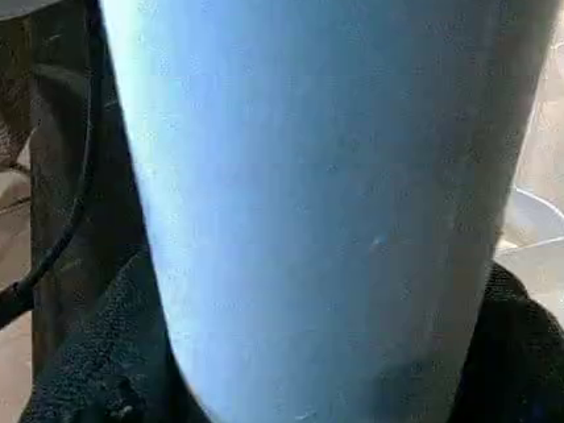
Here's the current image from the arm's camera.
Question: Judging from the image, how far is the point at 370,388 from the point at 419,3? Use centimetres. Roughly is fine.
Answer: approximately 5cm

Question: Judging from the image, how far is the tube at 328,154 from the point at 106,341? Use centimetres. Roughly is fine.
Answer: approximately 4cm

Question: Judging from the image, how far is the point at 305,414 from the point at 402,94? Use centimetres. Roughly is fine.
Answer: approximately 4cm

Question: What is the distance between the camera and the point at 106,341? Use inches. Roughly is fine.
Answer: approximately 3in

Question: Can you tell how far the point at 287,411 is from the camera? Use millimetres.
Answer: approximately 69mm

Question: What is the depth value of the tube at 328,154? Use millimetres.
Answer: approximately 51mm

